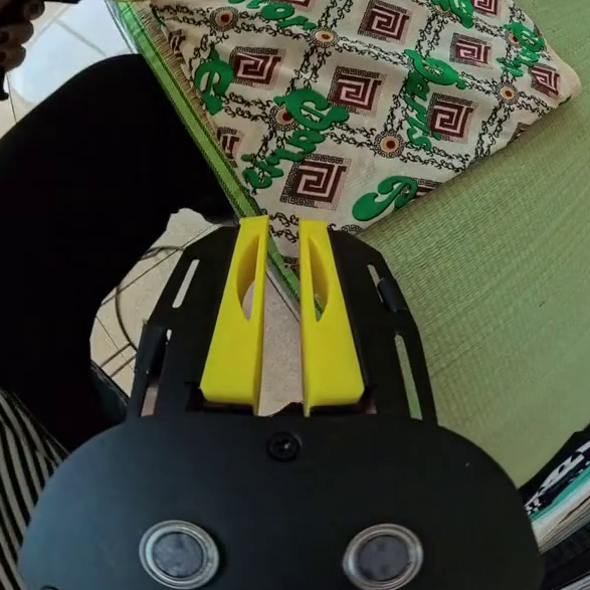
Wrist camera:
The surface at (426, 87) — depth? Use centimetres. Answer: 19.2 centimetres
The surface at (197, 379) — depth? Use centimetres. Answer: 6.6 centimetres
The surface at (328, 146) — depth? Use centimetres. Answer: 20.9 centimetres
The surface at (477, 76) — depth? Use centimetres. Answer: 18.2 centimetres
The surface at (332, 59) — depth? Use centimetres. Answer: 18.5 centimetres
